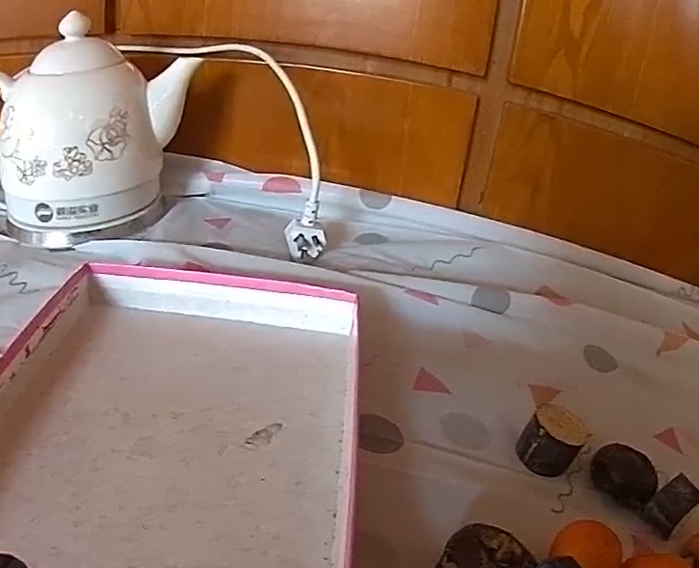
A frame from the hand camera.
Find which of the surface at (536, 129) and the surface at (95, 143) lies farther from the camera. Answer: surface at (536, 129)
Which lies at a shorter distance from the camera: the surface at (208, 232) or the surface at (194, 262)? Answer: surface at (194, 262)
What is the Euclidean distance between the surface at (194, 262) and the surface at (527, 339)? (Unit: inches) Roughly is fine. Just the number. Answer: 10
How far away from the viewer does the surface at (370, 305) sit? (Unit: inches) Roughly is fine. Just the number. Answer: 17
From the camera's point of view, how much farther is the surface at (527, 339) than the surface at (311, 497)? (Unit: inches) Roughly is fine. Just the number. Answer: 7
